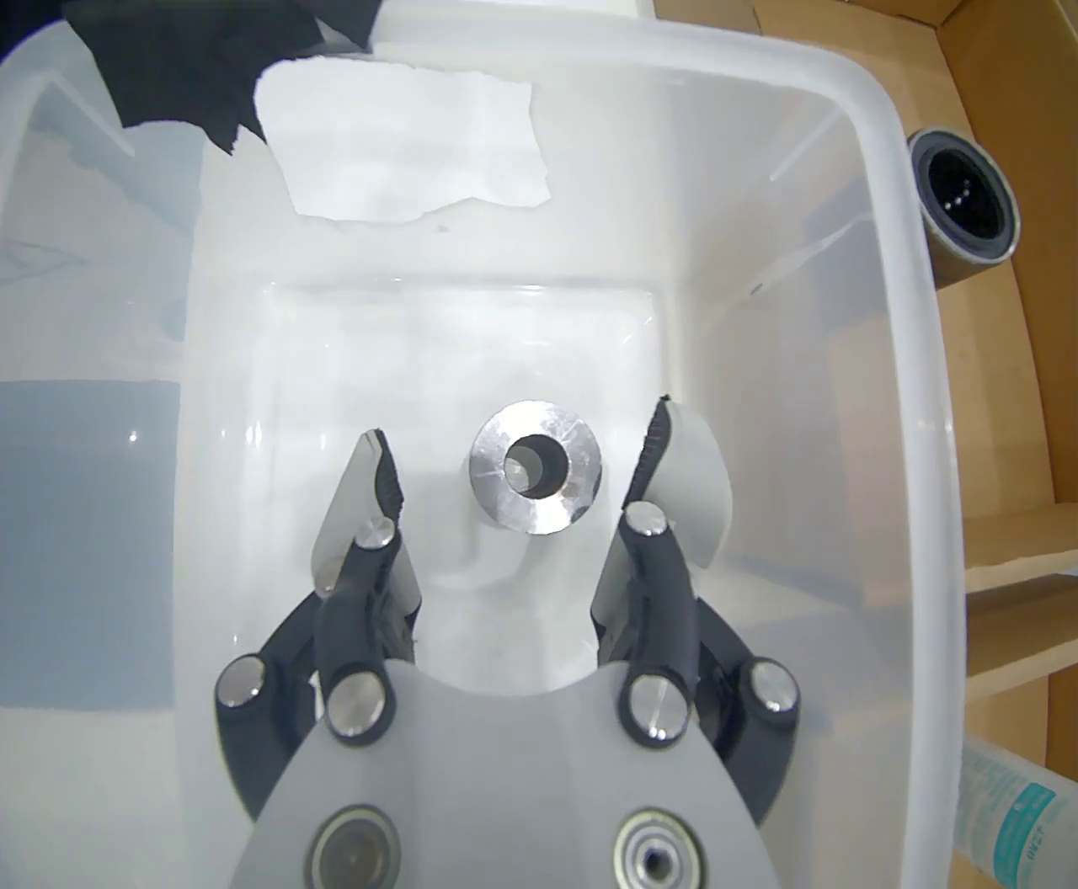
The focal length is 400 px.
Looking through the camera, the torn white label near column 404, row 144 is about 4.1 inches away.
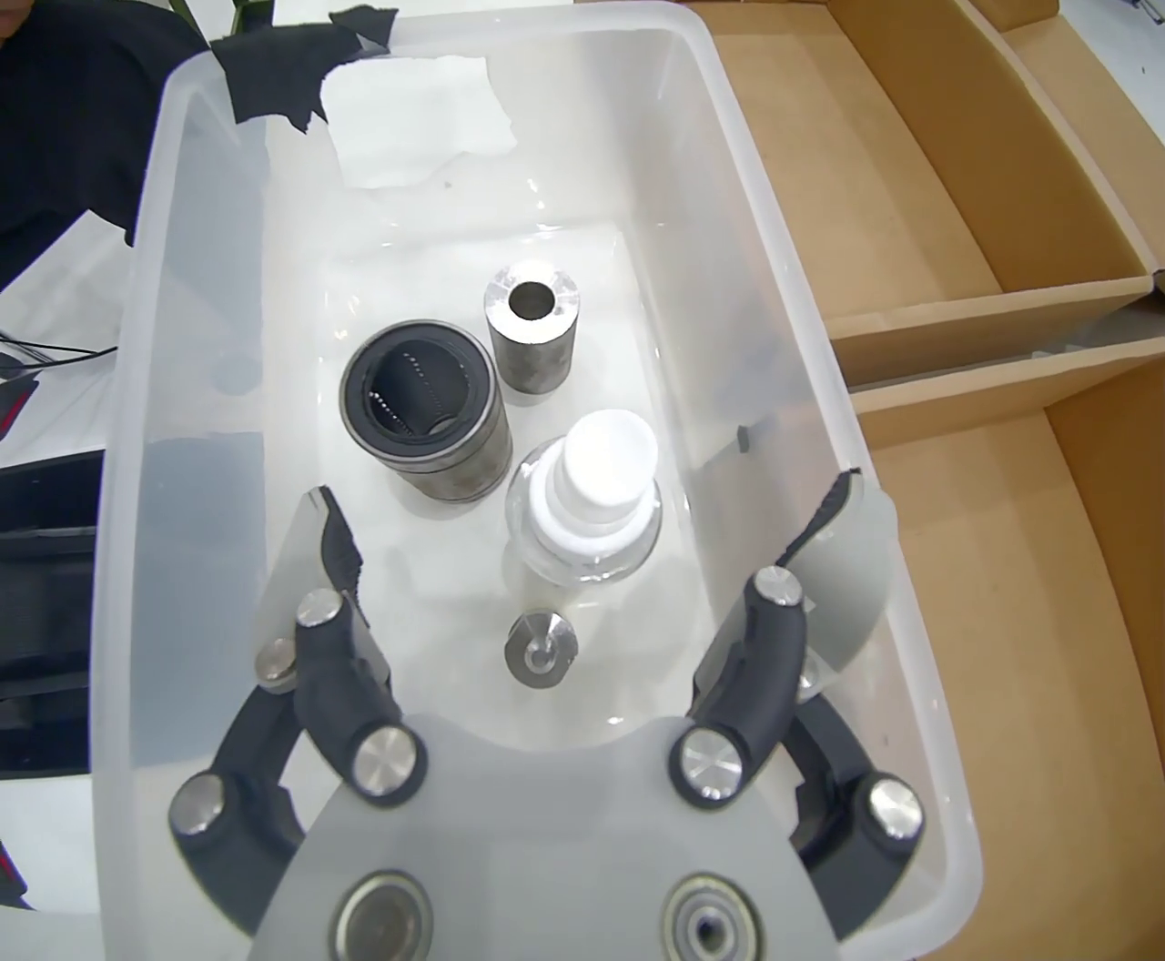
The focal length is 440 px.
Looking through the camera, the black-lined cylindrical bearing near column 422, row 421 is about 7.7 inches away.
